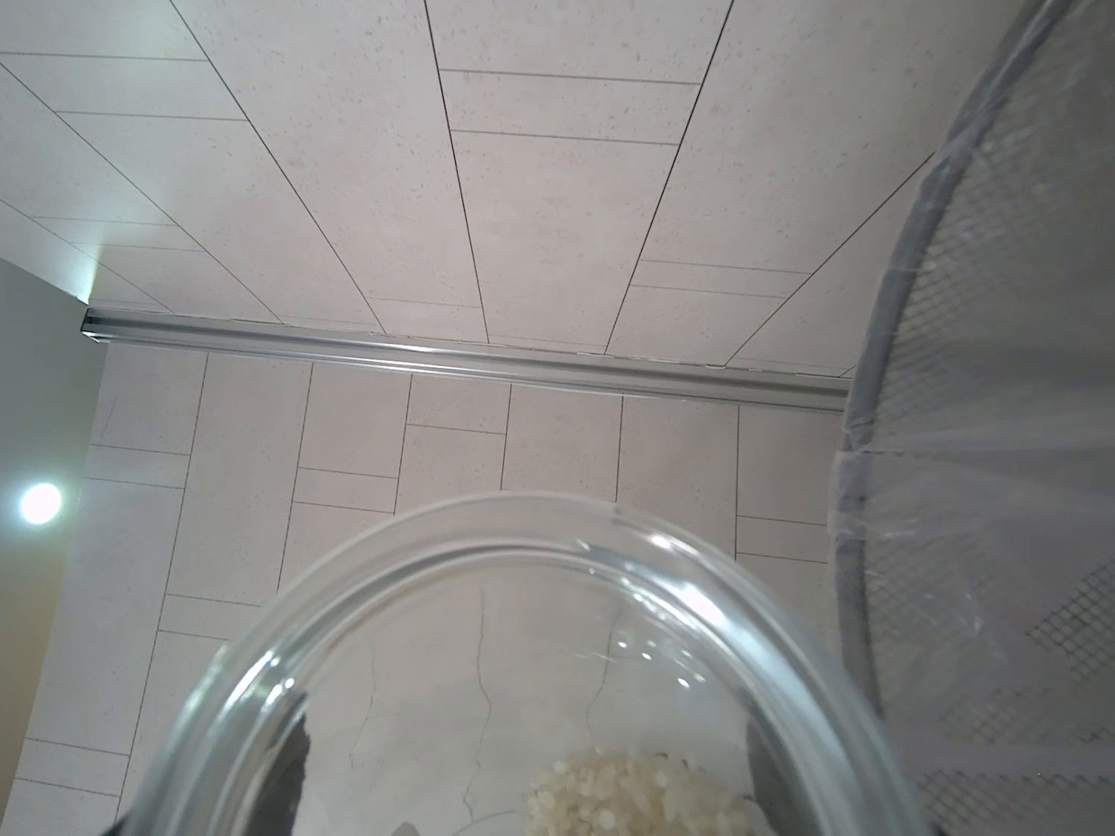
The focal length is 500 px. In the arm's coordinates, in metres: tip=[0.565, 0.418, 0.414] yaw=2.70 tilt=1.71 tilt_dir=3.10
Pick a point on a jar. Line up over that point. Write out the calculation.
Jar: pixel (519, 623)
Where the gripper would land: (681, 731)
Gap right in the image ≈ 0.013 m, ignoring height (the point only appears left of the landing spot because of the viewpoint)
Gap up in the image ≈ -0.001 m
Image right, in the arm's axes = (cos(yaw), sin(yaw)) = (cos(2.70), sin(2.70)) = (-0.904, 0.427)
Image up, in the arm's axes = (-sin(yaw), cos(yaw)) = (-0.427, -0.904)
Move = gap right * image right + gap up * image up = 0.013 * (-0.904, 0.427) + (-0.001) * (-0.427, -0.904) = (-0.011, 0.006) m
Goal = tip + move = (0.565, 0.418) + (-0.011, 0.006) = (0.554, 0.424) m
Length of the move = sqrt((-0.011)^2 + 0.006^2) = 0.013 m
Already lined up (within 0.02 m)? 0.013 < 0.02, so yes
